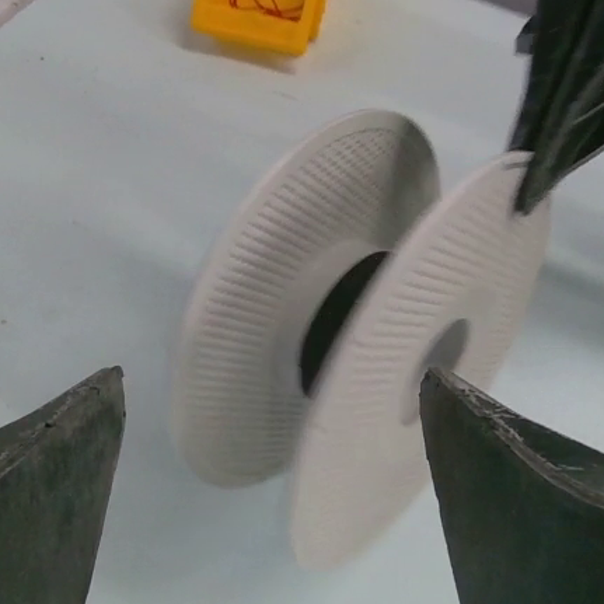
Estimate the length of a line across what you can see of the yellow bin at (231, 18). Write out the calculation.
Actual span ≈ 13.0 cm
Edges: (192, 11), (323, 11)
Apparent span = 323 − 192 = 131 px
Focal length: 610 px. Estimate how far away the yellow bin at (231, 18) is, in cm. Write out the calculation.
Depth = focal length × actual span / apparent span = 610 × 13.0 / 131 = 60.5 cm
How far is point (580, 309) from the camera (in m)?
0.494
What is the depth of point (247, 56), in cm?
62.8
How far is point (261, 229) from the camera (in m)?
0.234
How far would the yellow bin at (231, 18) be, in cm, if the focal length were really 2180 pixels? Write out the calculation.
Depth = focal length × actual span / apparent span = 2180 × 13.0 / 131 = 216.3 cm
